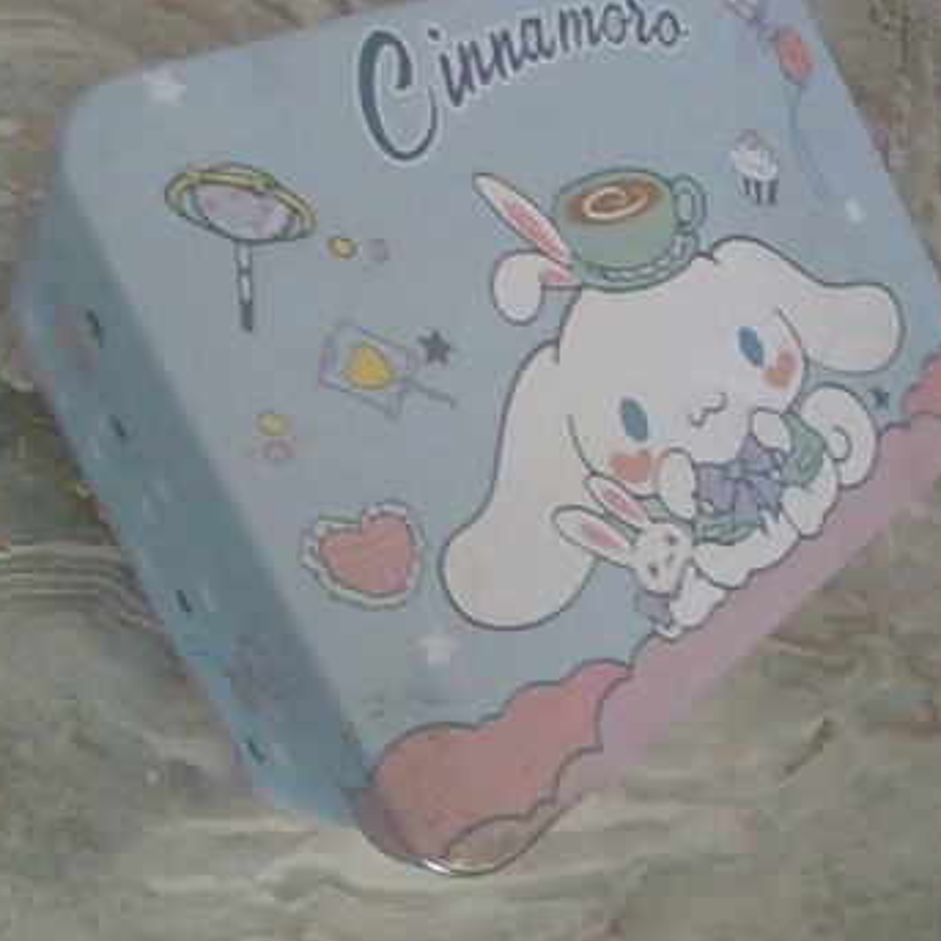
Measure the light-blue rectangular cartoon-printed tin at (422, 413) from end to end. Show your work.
True span ≈ 18.0 cm
Edge pixels: (133, 558), (889, 180)
Apparent span = √((889 − 133)² + (558 − 180)²) = 845 px
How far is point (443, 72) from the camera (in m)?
0.18
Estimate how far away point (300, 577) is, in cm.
15.2
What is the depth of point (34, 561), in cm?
20.5
